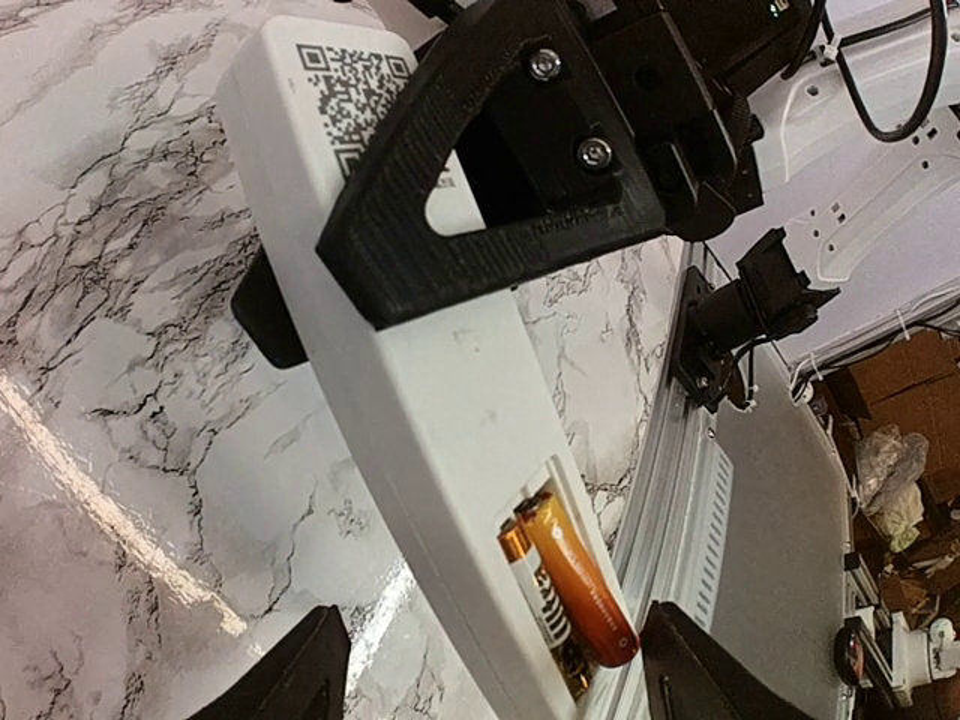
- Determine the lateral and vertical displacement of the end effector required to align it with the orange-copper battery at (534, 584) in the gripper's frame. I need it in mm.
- Right by 7mm, up by 18mm.
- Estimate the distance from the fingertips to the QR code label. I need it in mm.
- 104mm.
